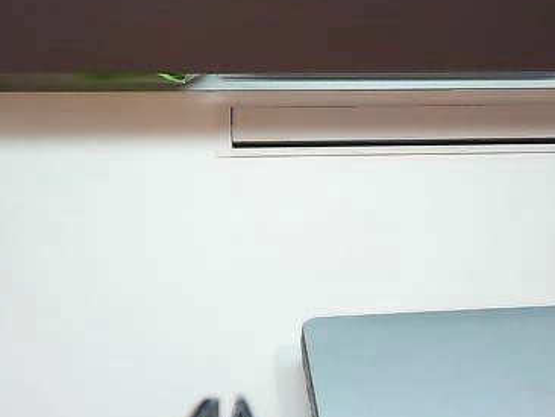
Q1. Please tell me whether the surface at (59, 234) or the surface at (496, 91) is farther from the camera.
A1. the surface at (496, 91)

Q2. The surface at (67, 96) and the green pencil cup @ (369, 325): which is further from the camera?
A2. no green pencil cup in view

Q3. Say the depth of the white bench @ (20, 285). Give it in inches.
A3. approximately 16.0 inches

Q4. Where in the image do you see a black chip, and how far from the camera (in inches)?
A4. black chip not visible

